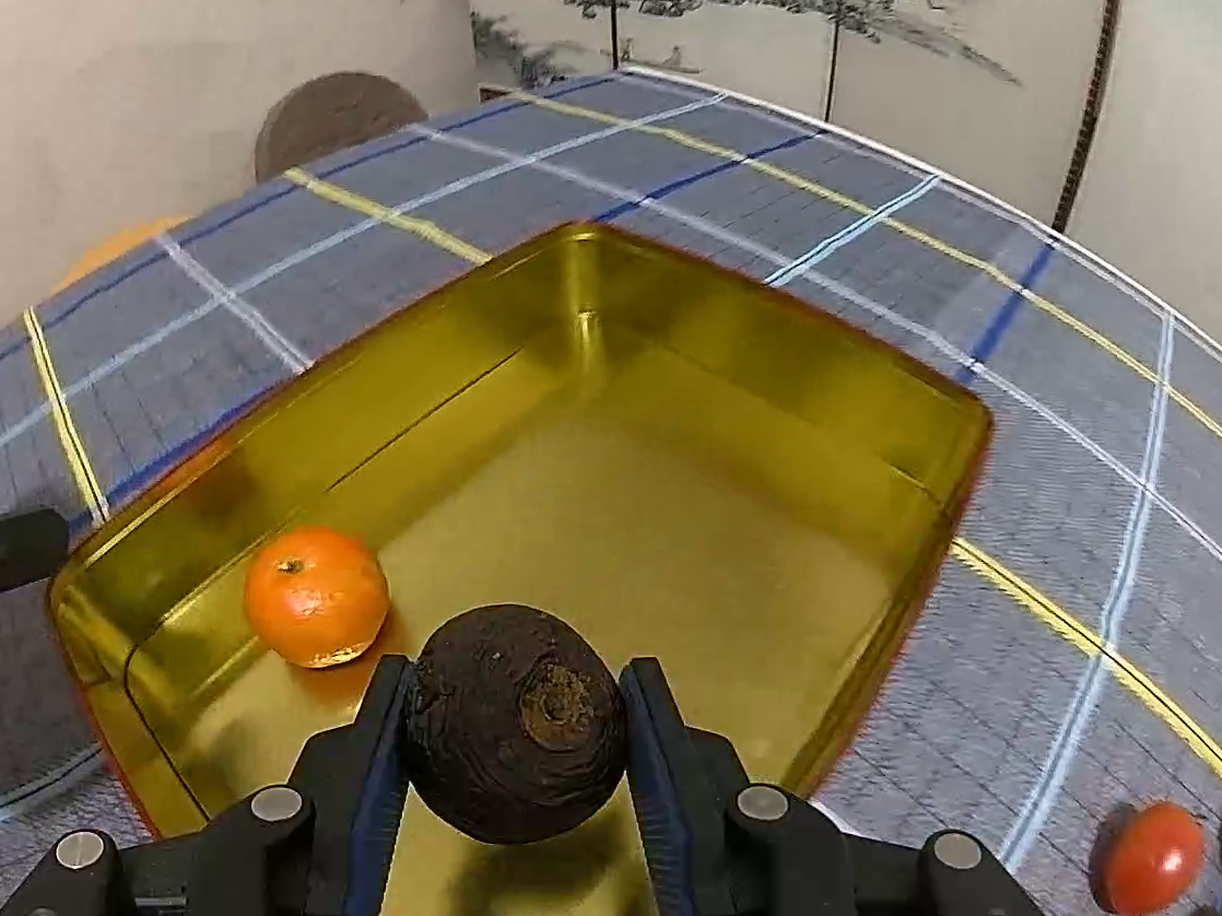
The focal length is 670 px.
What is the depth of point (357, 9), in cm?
127.8
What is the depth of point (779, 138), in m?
0.43
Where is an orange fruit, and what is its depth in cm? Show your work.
Position in the image: (313, 591)
Edge pixels: (284, 659), (346, 534)
Size in the image = sqrt((346 - 284)^2 + (659 - 534)^2) = 140 px
Real size: about 3.8 cm
Depth = focal length * real size / size in the image = 670 * 3.8 / 140 = 18.2 cm
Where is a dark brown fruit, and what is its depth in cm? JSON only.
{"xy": [513, 729], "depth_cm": 9.6}
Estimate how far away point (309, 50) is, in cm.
128.3
